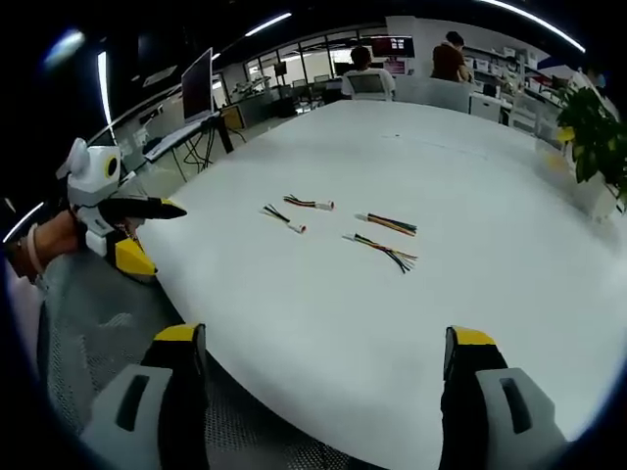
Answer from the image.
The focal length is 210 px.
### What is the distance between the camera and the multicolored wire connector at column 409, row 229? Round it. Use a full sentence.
In this image, the depth of the multicolored wire connector at column 409, row 229 is roughly 10in.

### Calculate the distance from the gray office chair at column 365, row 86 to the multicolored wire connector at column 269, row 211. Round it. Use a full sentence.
distance from the gray office chair at column 365, row 86 to the multicolored wire connector at column 269, row 211 is roughly 93in

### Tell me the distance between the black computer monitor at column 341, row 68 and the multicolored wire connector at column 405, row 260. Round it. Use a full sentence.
The direct distance between the black computer monitor at column 341, row 68 and the multicolored wire connector at column 405, row 260 works out to 202in.

